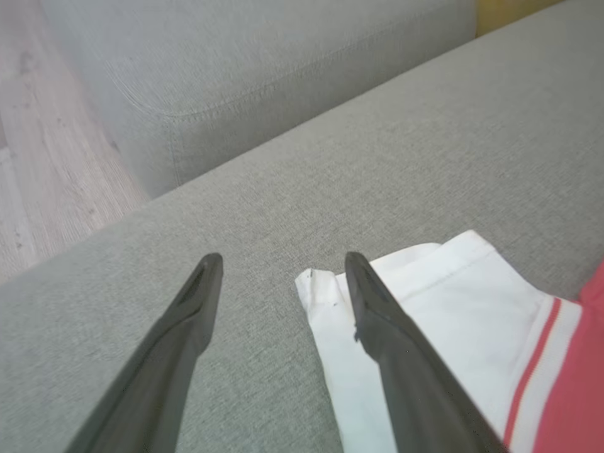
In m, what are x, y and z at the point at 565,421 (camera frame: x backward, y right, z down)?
(-0.140, 0.124, 0.092)

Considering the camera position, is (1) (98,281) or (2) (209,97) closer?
(1) (98,281)

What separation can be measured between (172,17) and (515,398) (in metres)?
0.47

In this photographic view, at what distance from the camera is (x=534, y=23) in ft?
1.17

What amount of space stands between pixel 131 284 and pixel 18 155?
0.81m

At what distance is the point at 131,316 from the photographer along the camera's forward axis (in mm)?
169

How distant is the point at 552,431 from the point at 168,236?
0.766 ft

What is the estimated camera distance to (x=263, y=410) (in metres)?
0.14

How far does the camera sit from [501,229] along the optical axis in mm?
194

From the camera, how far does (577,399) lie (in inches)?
5.72

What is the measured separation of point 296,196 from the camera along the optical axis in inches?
8.51

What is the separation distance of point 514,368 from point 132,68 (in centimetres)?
42.3

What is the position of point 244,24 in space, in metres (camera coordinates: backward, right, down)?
(-0.359, -0.067, -0.235)

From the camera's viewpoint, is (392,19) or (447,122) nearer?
(447,122)

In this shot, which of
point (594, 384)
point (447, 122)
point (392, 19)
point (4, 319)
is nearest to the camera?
point (594, 384)

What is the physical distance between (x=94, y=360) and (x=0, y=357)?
2.43 inches

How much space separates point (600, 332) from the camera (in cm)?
16.0

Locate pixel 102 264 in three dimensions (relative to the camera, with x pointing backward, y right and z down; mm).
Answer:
(-193, -132, 25)

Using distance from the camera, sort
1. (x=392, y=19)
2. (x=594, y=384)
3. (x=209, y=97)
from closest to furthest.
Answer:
(x=594, y=384) → (x=209, y=97) → (x=392, y=19)

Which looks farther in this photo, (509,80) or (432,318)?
(509,80)

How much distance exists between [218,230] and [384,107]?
176 millimetres

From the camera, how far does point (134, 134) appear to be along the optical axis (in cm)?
31.8

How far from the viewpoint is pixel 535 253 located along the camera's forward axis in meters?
0.19
